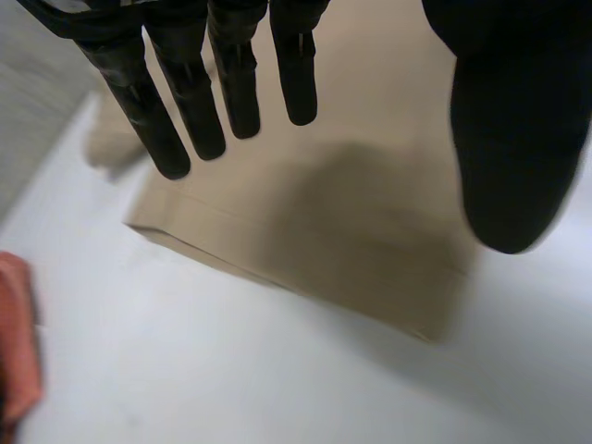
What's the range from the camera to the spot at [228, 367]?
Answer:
Roughly 21.2 centimetres from the viewpoint.
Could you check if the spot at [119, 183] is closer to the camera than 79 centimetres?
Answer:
yes
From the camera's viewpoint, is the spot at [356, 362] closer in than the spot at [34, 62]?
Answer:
yes
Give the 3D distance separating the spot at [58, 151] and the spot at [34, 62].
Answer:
They're about 15.8 centimetres apart.
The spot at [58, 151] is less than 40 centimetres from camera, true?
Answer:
no
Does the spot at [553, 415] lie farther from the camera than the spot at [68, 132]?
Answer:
no
